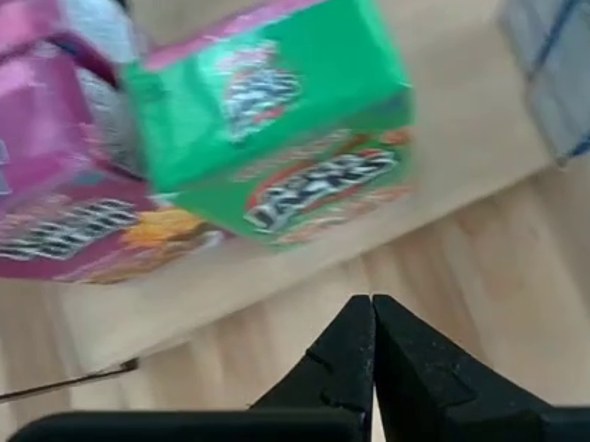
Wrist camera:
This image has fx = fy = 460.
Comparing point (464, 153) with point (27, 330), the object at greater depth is point (27, 330).
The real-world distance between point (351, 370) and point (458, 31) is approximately 0.224 m.
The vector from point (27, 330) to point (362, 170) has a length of 0.270 m.
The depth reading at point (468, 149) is 0.224 m.
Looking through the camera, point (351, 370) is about 0.067 m away.
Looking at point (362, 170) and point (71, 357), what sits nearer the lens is point (362, 170).
